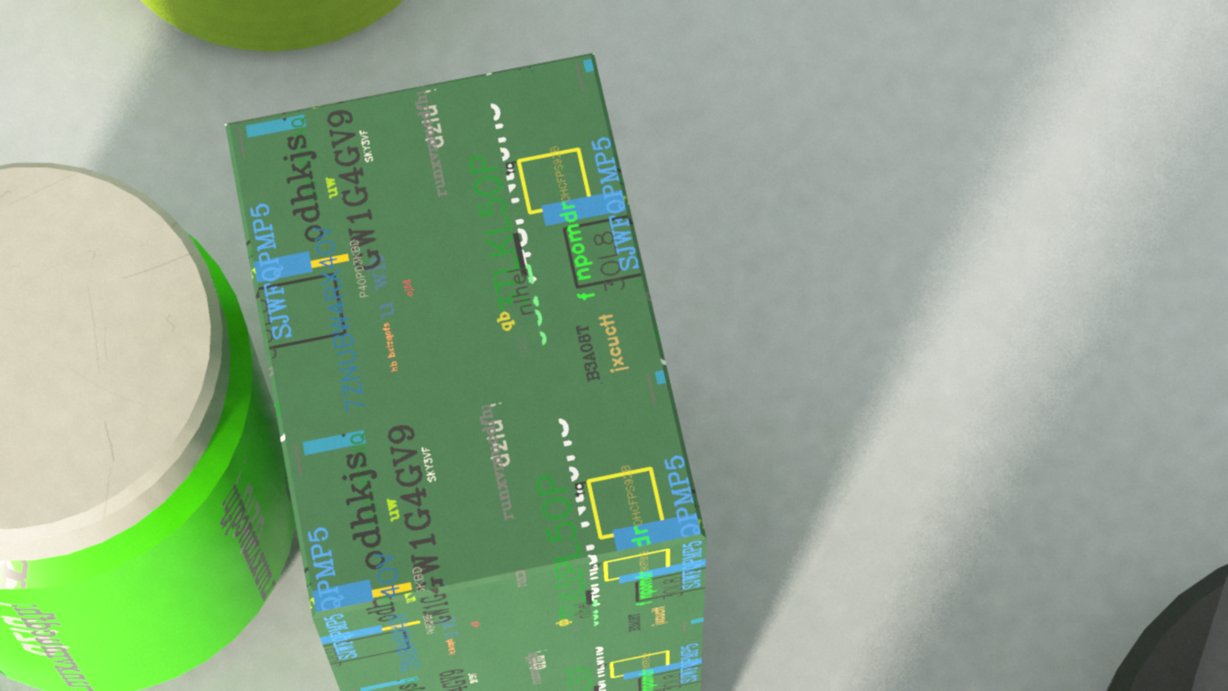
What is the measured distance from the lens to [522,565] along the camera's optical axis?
49.9 cm

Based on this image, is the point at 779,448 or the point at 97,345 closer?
the point at 97,345

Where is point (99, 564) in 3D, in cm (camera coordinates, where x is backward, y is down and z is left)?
(-57.3, 4.2, 9.9)

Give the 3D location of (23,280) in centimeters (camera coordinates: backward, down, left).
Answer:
(-57.6, -1.3, 11.5)

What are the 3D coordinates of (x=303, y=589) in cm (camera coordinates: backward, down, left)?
(-66.0, 5.4, 6.9)

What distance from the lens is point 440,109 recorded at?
1.745 feet

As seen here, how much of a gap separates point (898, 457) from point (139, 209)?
18.8 centimetres

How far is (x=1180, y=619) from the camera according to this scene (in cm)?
61.8

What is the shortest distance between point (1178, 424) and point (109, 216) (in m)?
0.25

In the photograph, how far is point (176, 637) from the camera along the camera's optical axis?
625mm

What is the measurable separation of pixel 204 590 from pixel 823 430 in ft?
0.48

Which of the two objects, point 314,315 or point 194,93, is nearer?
point 314,315

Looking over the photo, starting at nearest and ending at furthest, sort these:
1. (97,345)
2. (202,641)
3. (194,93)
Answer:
(97,345)
(202,641)
(194,93)

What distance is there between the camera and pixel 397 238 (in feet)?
1.71

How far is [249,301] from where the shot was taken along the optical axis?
0.69 meters

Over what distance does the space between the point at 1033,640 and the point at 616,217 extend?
181 millimetres

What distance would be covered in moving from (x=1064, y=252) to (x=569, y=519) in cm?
22.2

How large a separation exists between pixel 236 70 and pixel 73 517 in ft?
0.59

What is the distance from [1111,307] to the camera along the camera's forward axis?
68.2 centimetres

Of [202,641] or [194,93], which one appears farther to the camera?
[194,93]

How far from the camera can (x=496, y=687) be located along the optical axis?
1.833ft

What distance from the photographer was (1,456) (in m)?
0.56

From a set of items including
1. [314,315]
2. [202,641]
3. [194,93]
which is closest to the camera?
[314,315]
